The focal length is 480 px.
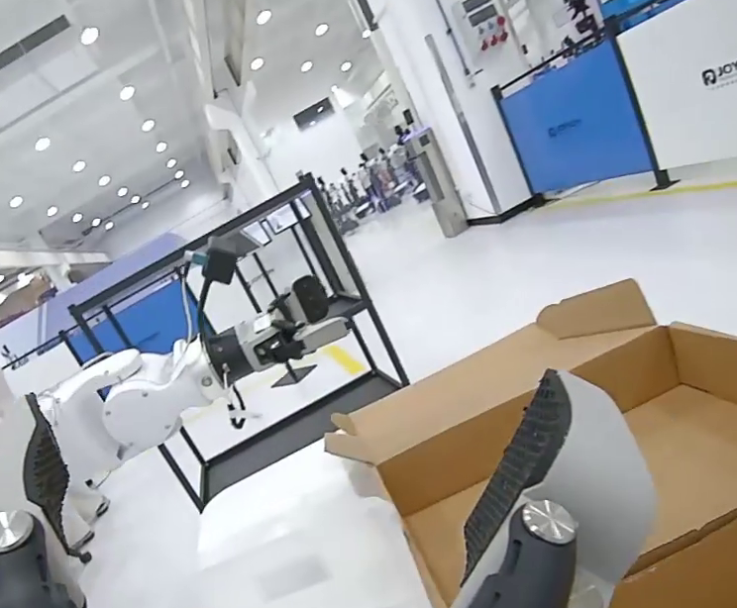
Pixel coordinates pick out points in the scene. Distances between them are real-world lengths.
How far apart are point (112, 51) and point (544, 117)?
4248 millimetres

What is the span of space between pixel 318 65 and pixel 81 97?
2807 millimetres

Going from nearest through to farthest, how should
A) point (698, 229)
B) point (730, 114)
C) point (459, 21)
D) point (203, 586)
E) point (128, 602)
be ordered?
point (203, 586)
point (128, 602)
point (698, 229)
point (730, 114)
point (459, 21)

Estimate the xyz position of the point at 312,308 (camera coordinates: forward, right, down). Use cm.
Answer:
(51.7, -6.6, 0.7)

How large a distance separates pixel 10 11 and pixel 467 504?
513.1cm

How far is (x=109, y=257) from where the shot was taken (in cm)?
571.1

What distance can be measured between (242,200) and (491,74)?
10.358 ft

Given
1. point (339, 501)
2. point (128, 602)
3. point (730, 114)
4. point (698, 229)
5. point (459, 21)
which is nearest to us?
point (339, 501)

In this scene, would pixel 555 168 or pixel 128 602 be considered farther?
pixel 555 168

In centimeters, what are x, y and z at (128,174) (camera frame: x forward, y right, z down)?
(582.0, -302.2, -159.8)

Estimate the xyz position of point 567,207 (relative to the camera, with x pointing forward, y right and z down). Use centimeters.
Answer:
(434.6, 159.1, -77.1)

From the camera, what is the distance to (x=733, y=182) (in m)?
3.125

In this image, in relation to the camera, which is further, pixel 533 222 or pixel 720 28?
pixel 533 222

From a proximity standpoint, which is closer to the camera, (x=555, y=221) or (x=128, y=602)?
(x=128, y=602)

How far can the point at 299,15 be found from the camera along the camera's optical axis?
232.31 inches

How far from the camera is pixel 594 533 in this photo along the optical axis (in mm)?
86

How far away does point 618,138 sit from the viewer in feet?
12.818

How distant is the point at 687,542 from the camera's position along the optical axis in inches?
10.87

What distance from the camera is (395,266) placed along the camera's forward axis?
5.019 meters

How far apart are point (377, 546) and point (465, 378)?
34.6 centimetres

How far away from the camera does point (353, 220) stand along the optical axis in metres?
5.910

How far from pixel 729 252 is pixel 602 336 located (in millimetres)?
2220

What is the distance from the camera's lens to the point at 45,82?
469.3cm
